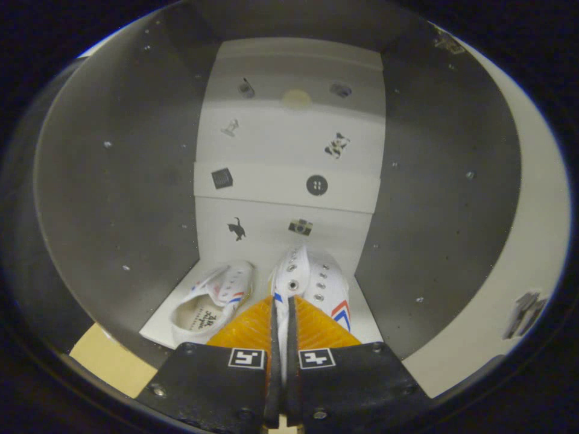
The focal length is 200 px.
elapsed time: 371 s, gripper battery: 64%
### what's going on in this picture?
a fisheye view shows a gripper with orange fingers at a pair of white sneakers, in front of a pale panel decorated with small pictures and flanked by dark grey surfaces.

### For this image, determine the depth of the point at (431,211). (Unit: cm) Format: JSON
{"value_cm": 18.0}

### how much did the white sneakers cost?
i can't tell the price of the sneakers from the photo.

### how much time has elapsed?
371 seconds have elapsed.

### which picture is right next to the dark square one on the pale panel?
the round black button picture is next to it, on the right.

